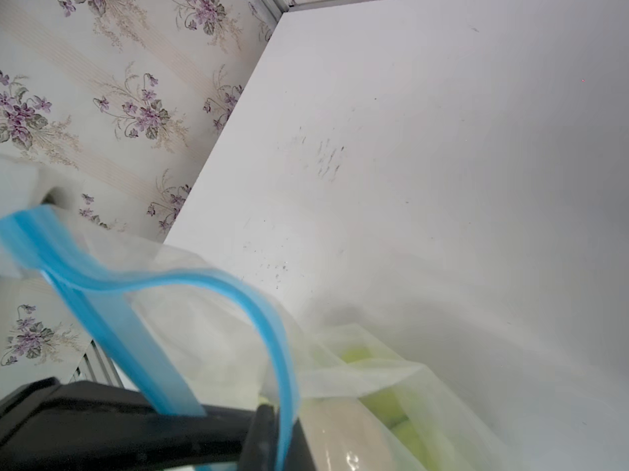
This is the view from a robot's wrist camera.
[request] If I drew a straight line from the spot at [270, 278] to the spot at [49, 48], how long would it be (metres)?
[reply] Somewhere around 0.462 meters.
[request] If I drew a straight line from the spot at [598, 220] to the spot at [622, 427], how long would it be (metres)?
[reply] Somewhere around 0.139 meters.
[request] If I drew a straight line from the spot at [615, 357] to the spot at [197, 232], how long would it be (metres)?
[reply] Somewhere around 0.514 meters.
[request] For the spot at [622, 427] and the spot at [197, 232], whose distance to the camera is larger?
[reply] That would be the spot at [197, 232].
[request] camera to the spot at [252, 404] distance pls
Report lengths in metres.
[reply] Close to 0.201 meters.
[request] The spot at [615, 357] or the spot at [270, 278], farther from camera?
[reply] The spot at [270, 278] is more distant.
